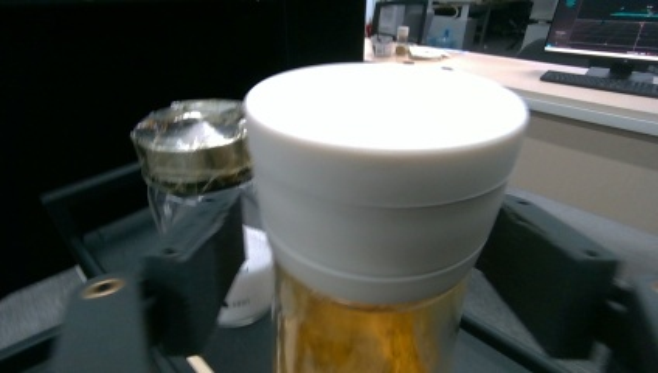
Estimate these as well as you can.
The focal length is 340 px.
Checking: how far is point 593,73 from my camera right now, in feet? Answer: 4.8
Find the distance between point 294,59 and the camera. Measure in feet. Answer: 4.6
Any idea how far point 629,104 is from point 401,19, in feet? Answer: 5.6
